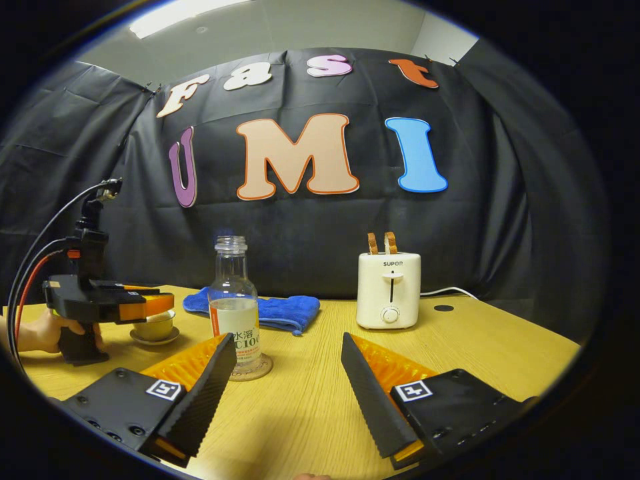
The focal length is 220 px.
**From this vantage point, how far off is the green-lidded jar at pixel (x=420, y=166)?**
This photo doesn't show any green-lidded jar.

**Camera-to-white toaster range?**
The depth is 34.7 centimetres.

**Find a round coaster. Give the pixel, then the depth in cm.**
(x=252, y=370), 21.6 centimetres

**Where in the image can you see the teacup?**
(x=156, y=327)

